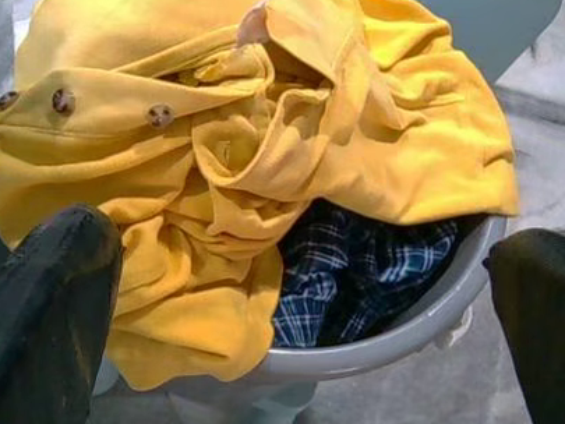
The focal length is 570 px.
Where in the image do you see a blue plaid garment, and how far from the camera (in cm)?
(366,274), 36.6 cm

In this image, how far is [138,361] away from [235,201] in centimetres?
9.2

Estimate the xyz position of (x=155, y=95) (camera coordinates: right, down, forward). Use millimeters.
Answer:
(-61, -55, 269)

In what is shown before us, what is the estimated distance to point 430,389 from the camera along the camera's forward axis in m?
0.963

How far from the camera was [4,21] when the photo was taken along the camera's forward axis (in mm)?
1129

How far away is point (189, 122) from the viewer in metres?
0.275

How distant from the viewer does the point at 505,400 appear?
983 millimetres

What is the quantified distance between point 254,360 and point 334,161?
0.375 feet

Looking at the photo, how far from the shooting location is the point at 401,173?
36.7 centimetres

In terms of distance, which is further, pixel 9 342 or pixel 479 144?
pixel 479 144

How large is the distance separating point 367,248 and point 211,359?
0.135 m

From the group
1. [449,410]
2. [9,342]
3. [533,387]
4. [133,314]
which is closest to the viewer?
[9,342]

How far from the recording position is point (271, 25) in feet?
0.911

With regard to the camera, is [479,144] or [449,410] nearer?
[479,144]

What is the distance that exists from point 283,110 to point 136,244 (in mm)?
96

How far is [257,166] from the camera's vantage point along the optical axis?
0.885 ft

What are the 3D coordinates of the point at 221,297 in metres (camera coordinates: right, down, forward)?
(-0.032, 0.044, 0.289)

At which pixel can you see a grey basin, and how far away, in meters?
(434,308), 0.357 meters

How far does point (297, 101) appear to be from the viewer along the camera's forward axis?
0.280 metres
